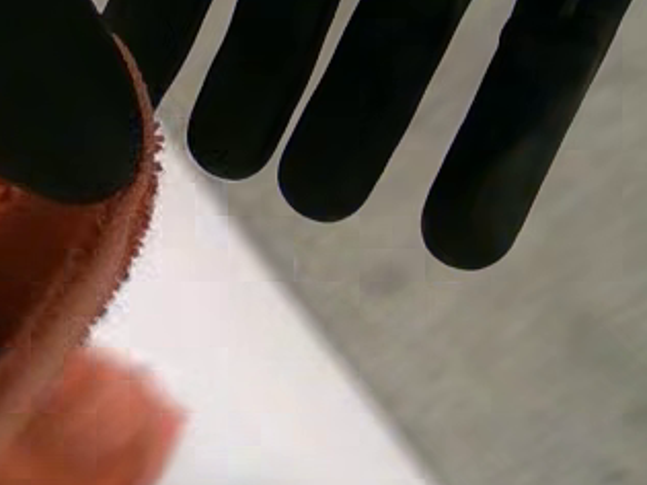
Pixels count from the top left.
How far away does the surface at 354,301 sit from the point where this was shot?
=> 640 mm
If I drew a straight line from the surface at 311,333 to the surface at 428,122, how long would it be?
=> 184 mm
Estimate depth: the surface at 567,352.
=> 581 mm
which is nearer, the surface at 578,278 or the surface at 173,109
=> The surface at 578,278
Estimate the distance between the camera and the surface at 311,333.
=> 639 mm
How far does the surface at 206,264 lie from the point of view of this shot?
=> 577 mm
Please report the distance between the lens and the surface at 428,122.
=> 616 mm
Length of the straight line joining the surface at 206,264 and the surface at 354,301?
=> 128 mm
